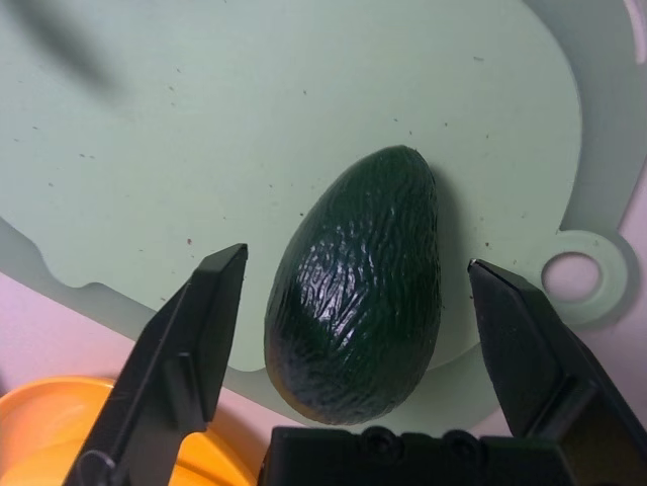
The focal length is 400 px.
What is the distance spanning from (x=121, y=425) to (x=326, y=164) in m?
0.124

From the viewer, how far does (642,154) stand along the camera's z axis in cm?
13.5

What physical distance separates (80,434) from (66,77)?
0.186m

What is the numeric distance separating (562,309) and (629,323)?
22 mm

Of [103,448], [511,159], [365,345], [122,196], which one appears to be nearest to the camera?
[103,448]

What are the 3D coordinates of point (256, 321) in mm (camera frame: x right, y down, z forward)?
(-31, 36, 187)

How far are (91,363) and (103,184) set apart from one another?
10.0 centimetres

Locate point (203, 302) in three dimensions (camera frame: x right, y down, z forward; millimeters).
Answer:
(-28, 13, 92)

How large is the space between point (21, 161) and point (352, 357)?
0.210m

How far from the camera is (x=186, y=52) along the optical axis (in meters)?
0.175

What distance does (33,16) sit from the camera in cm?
19.4

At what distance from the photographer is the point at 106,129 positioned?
0.634ft

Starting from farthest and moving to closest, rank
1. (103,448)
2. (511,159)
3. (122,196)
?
(122,196) > (511,159) > (103,448)

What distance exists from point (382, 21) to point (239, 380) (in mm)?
170

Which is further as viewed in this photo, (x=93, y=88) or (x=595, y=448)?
(x=93, y=88)

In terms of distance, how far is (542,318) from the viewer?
0.089 meters

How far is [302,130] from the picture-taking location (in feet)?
0.546

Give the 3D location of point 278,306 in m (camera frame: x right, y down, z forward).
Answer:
(-0.013, 0.018, 0.119)

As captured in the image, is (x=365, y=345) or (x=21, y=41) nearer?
(x=365, y=345)

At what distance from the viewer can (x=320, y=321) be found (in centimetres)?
10.7

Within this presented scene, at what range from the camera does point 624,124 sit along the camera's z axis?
0.441 ft

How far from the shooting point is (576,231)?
0.143 metres

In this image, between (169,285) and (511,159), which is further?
(169,285)
